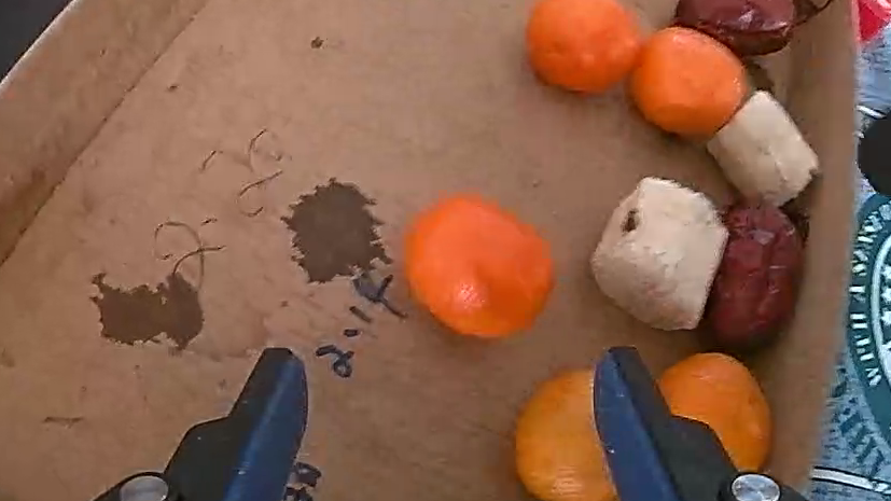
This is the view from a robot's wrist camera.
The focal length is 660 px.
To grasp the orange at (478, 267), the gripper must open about 3cm.
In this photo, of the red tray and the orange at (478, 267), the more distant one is the red tray.
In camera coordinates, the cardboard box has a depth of 16cm.
